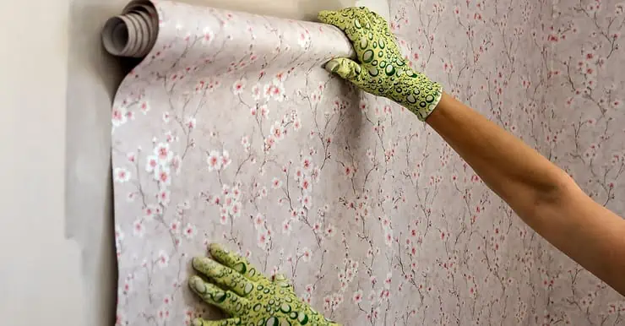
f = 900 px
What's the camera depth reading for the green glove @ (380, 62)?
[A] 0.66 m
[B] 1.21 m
B
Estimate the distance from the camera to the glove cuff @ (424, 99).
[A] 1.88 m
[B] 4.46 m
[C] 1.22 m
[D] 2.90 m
C
